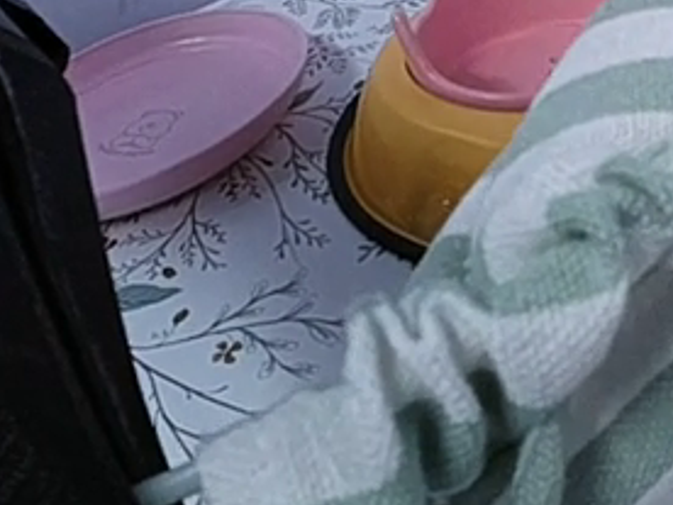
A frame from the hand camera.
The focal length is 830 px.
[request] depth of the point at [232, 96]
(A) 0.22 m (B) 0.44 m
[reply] B
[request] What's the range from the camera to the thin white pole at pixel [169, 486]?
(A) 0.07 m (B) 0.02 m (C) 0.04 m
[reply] A
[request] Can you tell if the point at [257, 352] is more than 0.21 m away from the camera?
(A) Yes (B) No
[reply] A
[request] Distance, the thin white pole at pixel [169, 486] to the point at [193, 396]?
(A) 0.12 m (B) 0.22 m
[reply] B
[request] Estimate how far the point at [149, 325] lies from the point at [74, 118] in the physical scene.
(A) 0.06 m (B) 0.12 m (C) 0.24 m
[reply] C
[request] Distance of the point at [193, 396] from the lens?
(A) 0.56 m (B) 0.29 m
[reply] B
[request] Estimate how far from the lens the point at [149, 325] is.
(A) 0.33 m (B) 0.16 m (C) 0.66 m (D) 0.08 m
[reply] A
